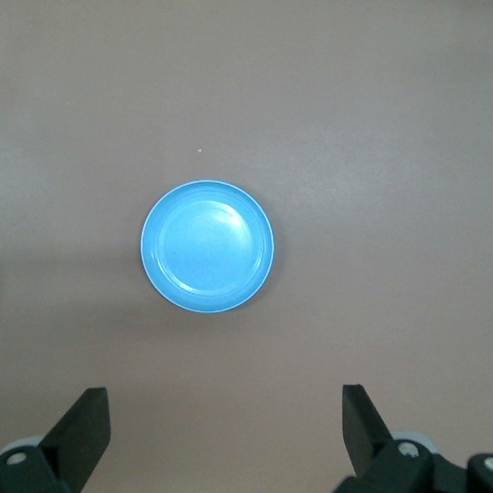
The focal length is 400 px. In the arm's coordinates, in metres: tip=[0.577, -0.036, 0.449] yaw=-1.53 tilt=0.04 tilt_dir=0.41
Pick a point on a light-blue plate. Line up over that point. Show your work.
Light-blue plate: at (206, 241)
Spot straight below the gripper: (246, 265)
Offset right in the image: about -0.060 m
Offset up in the image: about 0.036 m
Image right, in the arm's axes = (cos(yaw), sin(yaw)) = (cos(-1.53), sin(-1.53)) = (0.041, -0.999)
Image up, in the arm's axes = (-sin(yaw), cos(yaw)) = (0.999, 0.041)
Move = offset right * image right + offset up * image up = -0.060 * (0.041, -0.999) + 0.036 * (0.999, 0.041) = (0.034, 0.061) m
Goal = tip + move = (0.577, -0.036) + (0.034, 0.061) = (0.611, 0.025) m
Length of the move = sqrt(0.034^2 + 0.061^2) = 0.070 m
Lined up already (within 0.02 m)? 0.070 >= 0.02, so no
